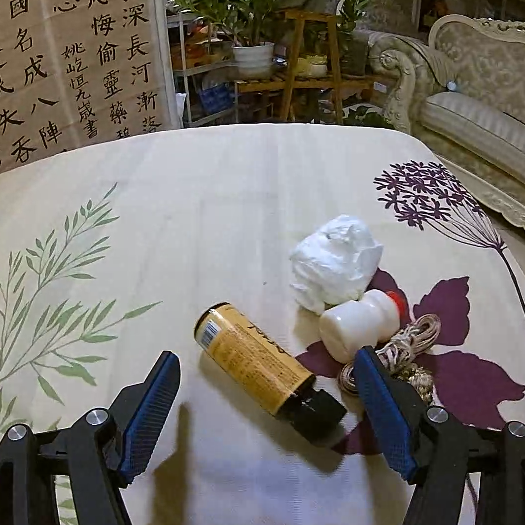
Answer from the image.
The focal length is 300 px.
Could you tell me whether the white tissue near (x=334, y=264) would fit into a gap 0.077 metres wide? yes
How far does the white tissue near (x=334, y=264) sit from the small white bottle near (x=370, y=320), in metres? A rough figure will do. around 0.03 metres
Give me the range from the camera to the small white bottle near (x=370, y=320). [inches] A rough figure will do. around 5 inches
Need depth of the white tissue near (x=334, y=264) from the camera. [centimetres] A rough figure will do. around 13 centimetres
